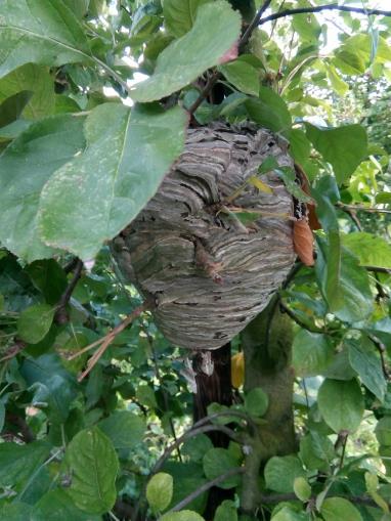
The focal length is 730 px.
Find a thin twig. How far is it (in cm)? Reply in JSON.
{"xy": [188, 436], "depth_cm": 86.7}
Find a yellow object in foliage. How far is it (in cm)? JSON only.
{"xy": [237, 370], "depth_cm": 111.2}
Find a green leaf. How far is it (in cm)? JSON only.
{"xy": [111, 175], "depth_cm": 45.5}
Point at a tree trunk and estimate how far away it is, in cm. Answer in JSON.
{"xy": [277, 390], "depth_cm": 94.4}
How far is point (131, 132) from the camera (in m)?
0.474
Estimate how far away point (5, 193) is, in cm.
50.9
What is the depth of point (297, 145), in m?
0.727
